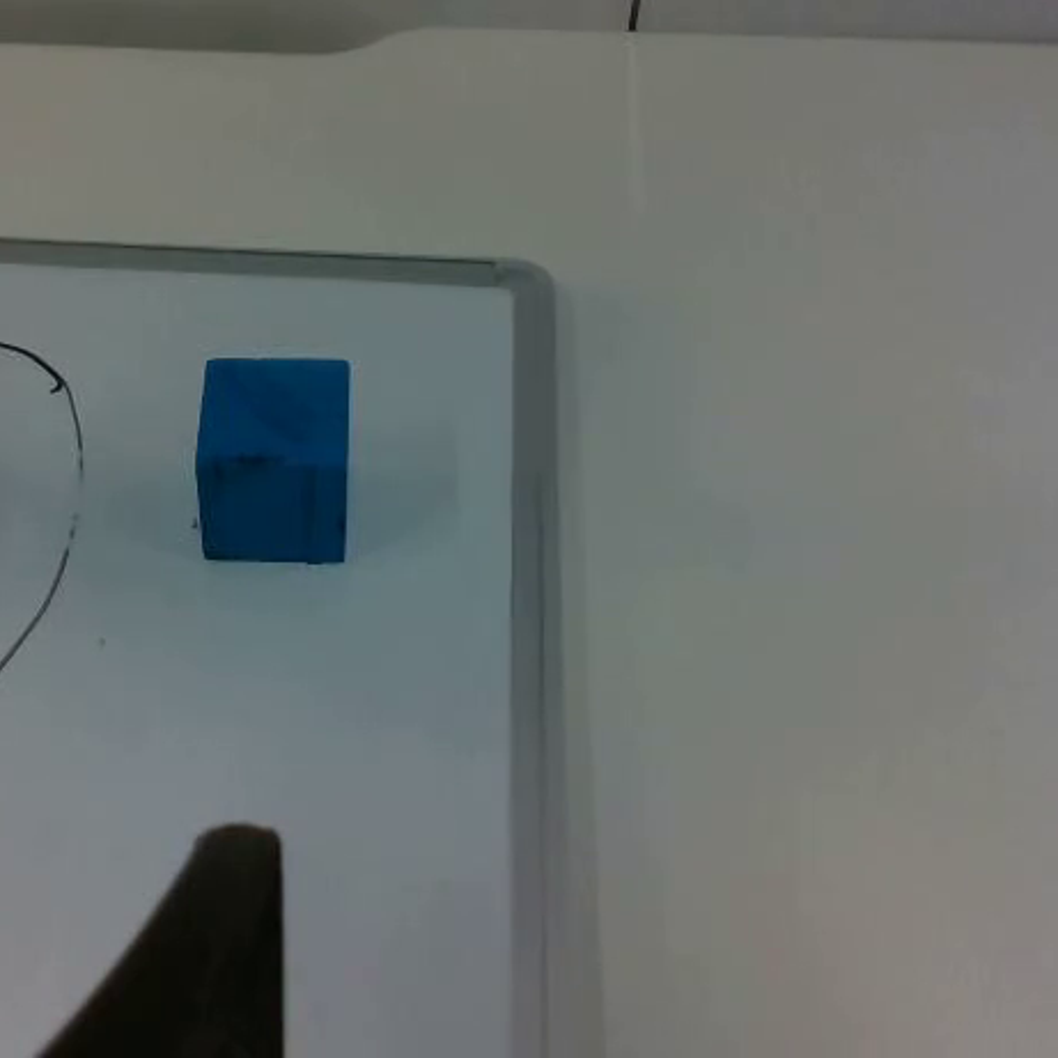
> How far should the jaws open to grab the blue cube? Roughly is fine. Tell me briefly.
The blue cube is approximately 48 millimeters in width.
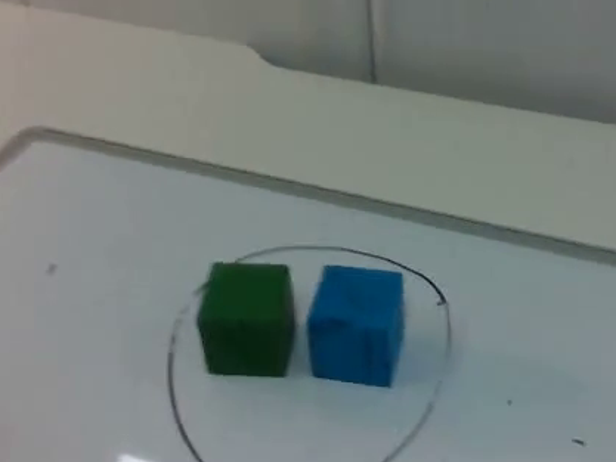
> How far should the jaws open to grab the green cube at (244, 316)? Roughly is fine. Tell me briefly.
The green cube at (244, 316) is approximately 58 millimeters in width.
